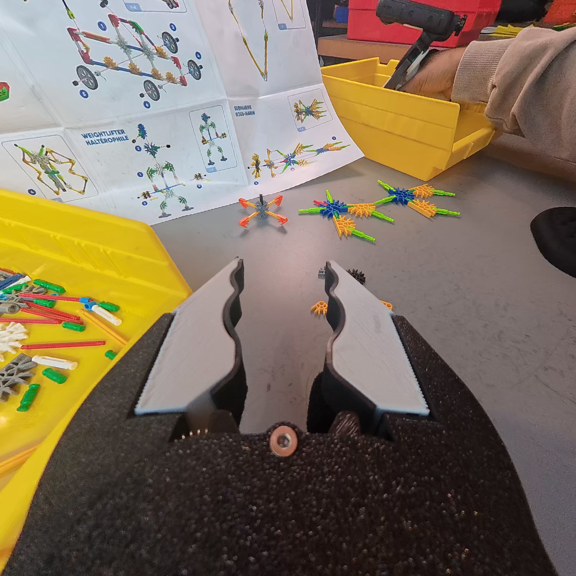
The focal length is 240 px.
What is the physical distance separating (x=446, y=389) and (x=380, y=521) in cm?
4.0

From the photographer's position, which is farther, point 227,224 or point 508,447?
point 227,224

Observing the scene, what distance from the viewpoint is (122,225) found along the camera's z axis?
145 mm

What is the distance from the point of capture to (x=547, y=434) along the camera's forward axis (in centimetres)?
16.1

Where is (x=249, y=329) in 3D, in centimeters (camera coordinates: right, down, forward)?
(-3.4, 3.7, 21.4)

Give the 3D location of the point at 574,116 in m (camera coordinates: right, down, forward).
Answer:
(0.348, -0.208, 0.294)

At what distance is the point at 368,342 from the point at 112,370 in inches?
3.15

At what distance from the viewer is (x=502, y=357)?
0.642 ft

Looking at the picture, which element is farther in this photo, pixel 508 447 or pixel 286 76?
pixel 286 76

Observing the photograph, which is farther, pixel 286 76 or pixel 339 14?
pixel 339 14

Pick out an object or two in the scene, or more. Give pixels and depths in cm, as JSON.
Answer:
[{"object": "grey tabletop", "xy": [467, 311], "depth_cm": 22.4}, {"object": "small orange connector", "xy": [318, 307], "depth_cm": 22.4}, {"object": "orange-tipped star assembly", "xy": [263, 210], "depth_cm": 31.0}, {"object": "instruction sheet", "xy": [187, 109], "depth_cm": 30.1}]

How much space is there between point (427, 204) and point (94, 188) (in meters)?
0.44

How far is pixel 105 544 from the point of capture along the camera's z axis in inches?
1.53

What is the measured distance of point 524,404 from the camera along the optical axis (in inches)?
6.81

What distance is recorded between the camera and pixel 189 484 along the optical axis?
46 mm

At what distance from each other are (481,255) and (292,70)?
37.6cm

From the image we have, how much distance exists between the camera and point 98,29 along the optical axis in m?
0.24

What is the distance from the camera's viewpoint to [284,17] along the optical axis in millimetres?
344
